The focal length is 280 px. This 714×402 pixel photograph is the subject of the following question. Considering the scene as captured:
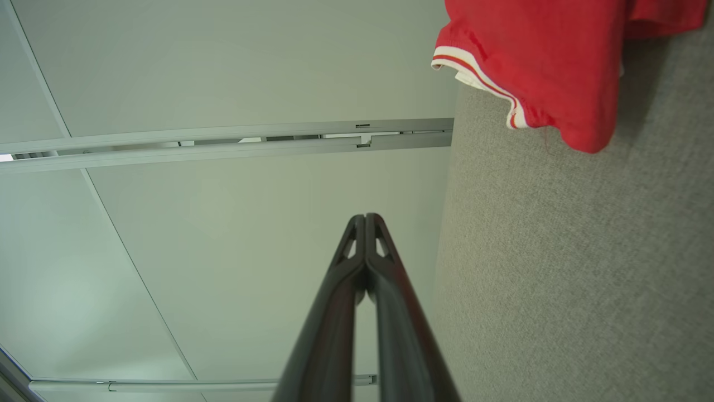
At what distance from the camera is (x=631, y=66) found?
0.124 m

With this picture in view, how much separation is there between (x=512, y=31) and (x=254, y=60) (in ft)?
1.325

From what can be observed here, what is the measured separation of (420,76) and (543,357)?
1.334ft

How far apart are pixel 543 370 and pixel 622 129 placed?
0.169 meters

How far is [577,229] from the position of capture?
161mm

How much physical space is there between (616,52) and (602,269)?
0.362ft

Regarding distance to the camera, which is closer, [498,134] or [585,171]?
[585,171]

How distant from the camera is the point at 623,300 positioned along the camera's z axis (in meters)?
0.134

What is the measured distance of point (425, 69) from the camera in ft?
1.478

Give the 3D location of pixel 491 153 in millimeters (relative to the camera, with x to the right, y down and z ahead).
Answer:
(122, -40, 248)

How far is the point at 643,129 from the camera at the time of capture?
12.2 cm

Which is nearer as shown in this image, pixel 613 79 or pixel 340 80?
pixel 613 79

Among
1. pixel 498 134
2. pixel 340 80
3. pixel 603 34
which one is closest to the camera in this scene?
pixel 603 34

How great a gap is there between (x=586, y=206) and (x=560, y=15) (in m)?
0.103

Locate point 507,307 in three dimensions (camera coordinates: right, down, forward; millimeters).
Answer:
(130, 94, 234)

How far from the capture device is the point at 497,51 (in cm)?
15.6

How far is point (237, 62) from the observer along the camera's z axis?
16.95 inches

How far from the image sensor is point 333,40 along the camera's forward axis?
1.390ft

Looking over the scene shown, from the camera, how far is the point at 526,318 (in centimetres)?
21.1

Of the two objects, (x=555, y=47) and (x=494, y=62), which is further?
(x=494, y=62)

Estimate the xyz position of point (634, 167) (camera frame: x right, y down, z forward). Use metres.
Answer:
(0.133, -0.015, 0.127)

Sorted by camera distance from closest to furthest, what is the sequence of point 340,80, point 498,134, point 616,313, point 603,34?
point 603,34 < point 616,313 < point 498,134 < point 340,80

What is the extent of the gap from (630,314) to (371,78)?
0.422 metres
